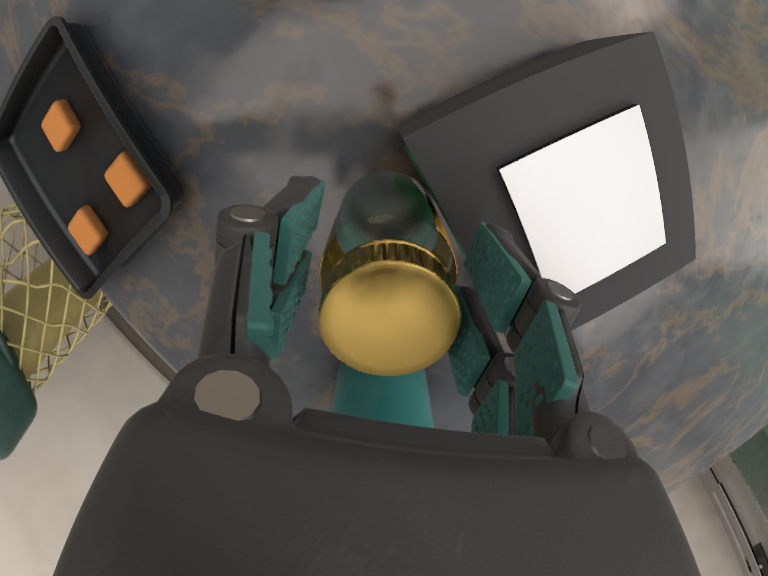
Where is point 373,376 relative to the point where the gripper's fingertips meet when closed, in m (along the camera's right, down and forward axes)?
(-0.009, 0.068, 0.118)

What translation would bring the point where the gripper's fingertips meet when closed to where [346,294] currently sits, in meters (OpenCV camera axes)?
(-0.014, 0.007, -0.013)

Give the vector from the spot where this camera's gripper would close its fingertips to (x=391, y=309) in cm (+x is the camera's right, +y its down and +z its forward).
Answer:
(0.1, 1.2, -1.0)

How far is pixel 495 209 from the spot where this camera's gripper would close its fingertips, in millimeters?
63

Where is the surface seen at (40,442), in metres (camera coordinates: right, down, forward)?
(-1.328, 0.597, 0.802)

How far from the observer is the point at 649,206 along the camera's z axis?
143 mm

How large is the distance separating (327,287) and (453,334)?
0.157 ft

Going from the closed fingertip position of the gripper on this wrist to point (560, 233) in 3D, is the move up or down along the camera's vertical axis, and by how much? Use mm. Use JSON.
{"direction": "up", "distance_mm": 22}

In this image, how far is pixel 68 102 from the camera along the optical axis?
16.6cm

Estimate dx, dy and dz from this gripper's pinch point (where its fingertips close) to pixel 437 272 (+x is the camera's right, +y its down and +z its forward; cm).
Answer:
(1.6, -0.1, -1.4)

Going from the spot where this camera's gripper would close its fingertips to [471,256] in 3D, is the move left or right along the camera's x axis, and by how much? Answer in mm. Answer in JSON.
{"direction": "right", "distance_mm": 33}

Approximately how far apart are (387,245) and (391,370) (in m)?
0.05

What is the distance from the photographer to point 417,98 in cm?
18.8

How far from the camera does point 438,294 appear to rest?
0.12 m

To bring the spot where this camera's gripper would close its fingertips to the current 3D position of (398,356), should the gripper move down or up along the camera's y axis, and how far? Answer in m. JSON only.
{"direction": "down", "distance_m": 0.030}

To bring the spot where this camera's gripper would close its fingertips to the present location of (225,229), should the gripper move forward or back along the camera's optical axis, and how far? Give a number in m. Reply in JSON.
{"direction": "back", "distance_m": 0.054}

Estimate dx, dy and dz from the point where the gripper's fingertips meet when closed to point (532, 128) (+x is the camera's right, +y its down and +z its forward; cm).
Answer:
(6.2, -6.4, 0.3)

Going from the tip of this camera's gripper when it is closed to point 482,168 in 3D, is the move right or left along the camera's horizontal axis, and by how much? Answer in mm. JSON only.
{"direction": "right", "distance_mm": 41}

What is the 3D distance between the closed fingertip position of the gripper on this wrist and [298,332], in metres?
0.17

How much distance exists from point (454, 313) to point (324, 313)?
45mm
